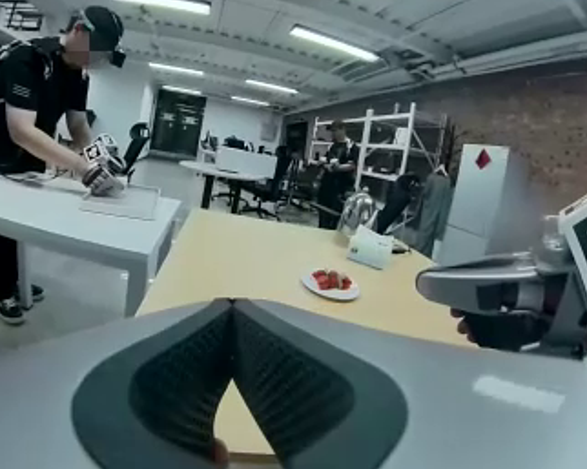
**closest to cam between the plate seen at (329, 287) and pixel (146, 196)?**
The plate seen at (329, 287)

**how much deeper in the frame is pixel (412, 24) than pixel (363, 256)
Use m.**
About 1.74 metres

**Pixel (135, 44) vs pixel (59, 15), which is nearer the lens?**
Pixel (59, 15)

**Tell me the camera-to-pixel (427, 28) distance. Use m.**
About 2.70 metres

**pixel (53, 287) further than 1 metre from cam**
Yes

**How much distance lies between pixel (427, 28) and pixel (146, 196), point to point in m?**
About 3.64 metres

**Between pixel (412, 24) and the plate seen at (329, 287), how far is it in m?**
About 3.53 metres

